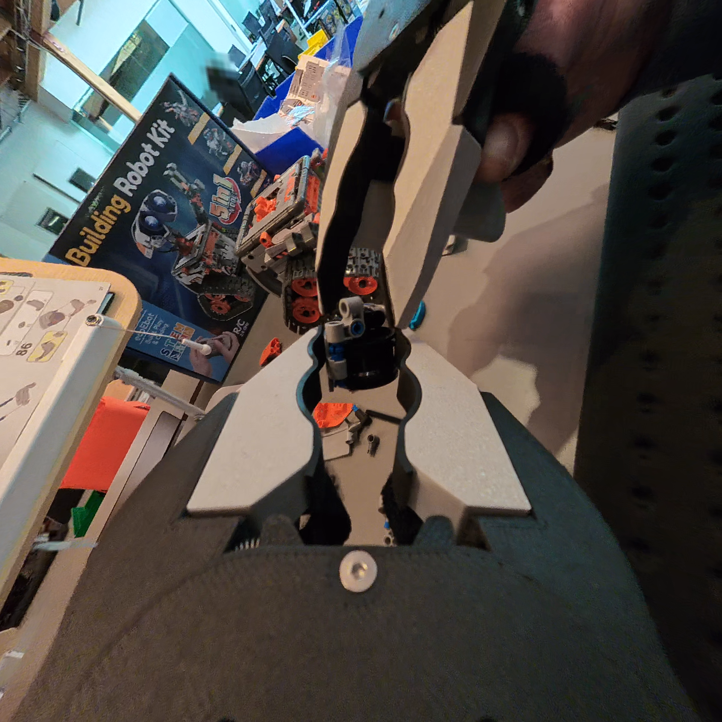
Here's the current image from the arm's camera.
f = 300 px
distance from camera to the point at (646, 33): 12.5 centimeters.
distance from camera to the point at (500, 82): 10.3 centimeters.
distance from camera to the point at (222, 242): 42.2 centimeters.
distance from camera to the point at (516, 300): 22.8 centimeters.
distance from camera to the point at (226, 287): 43.6 centimeters.
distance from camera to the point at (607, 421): 15.2 centimeters.
